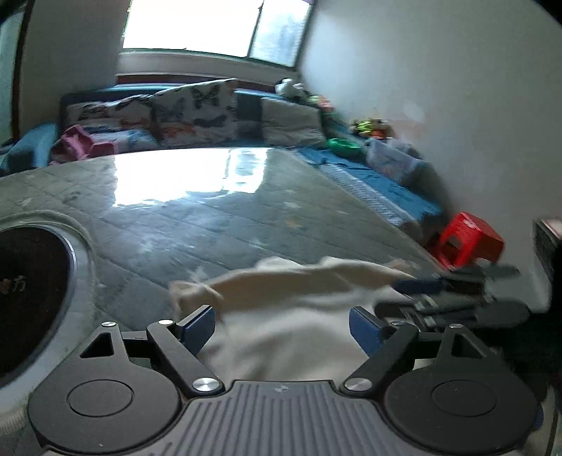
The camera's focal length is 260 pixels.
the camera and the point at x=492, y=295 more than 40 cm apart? No.
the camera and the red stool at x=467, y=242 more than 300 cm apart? No.
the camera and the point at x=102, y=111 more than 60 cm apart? Yes.
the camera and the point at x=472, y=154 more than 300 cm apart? No.
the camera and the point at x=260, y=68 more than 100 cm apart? Yes.
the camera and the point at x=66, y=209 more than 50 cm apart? No.
